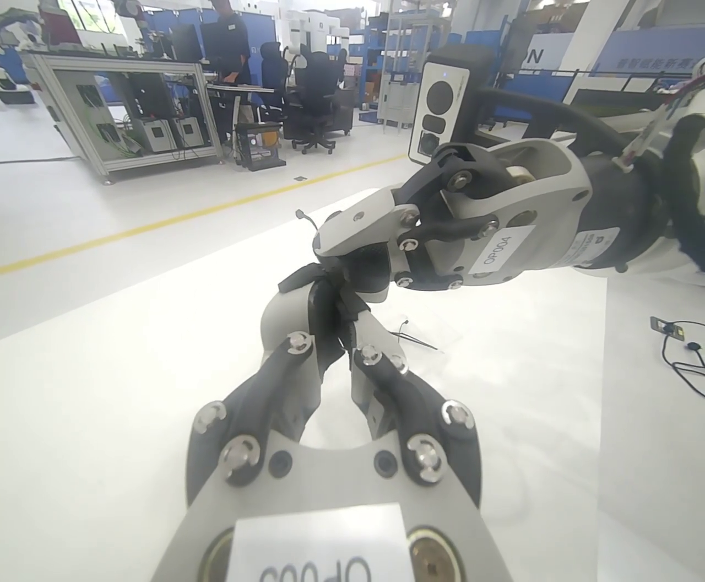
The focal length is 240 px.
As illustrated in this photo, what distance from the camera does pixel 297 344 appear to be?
0.09 m

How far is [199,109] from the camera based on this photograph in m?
2.68

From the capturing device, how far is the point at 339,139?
418.7cm

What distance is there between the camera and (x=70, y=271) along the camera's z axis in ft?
4.71

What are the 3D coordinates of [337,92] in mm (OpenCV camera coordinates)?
(-17, -3002, 3760)

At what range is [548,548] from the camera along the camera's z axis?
192mm

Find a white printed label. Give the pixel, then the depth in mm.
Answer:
[318, 543], 48 mm

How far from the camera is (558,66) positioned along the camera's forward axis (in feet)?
13.66

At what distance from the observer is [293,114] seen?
344.4cm

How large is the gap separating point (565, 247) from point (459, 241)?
0.05m

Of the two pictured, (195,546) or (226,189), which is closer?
(195,546)

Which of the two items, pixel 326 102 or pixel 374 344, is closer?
pixel 374 344

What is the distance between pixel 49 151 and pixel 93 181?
1104 mm

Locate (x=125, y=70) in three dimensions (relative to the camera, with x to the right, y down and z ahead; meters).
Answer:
(-1.914, -1.959, 2.205)

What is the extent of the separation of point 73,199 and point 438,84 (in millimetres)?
3158

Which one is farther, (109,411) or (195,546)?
(109,411)

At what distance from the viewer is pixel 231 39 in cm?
240.8

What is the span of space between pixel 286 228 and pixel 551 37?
6.52 metres
